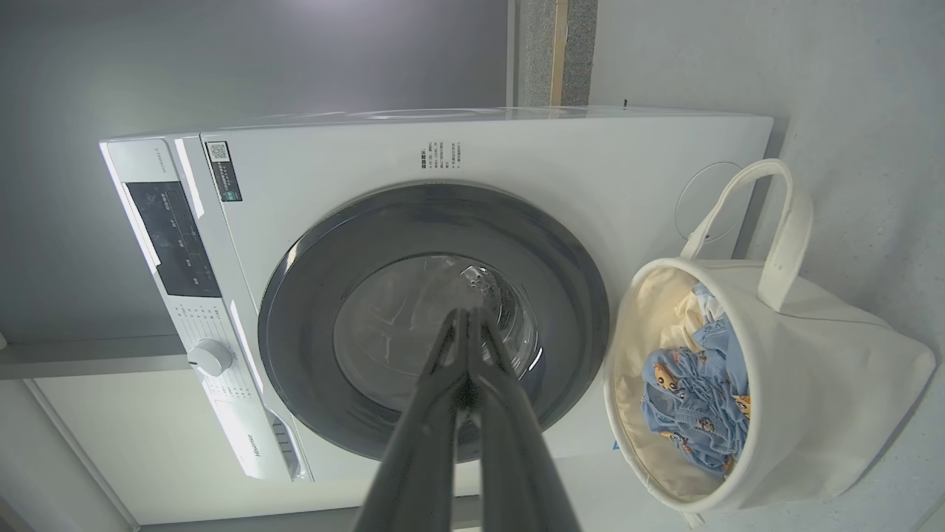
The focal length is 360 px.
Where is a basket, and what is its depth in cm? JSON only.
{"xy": [819, 413], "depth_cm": 31.6}
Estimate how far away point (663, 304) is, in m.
0.492
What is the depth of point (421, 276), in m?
0.506
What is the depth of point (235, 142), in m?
0.381
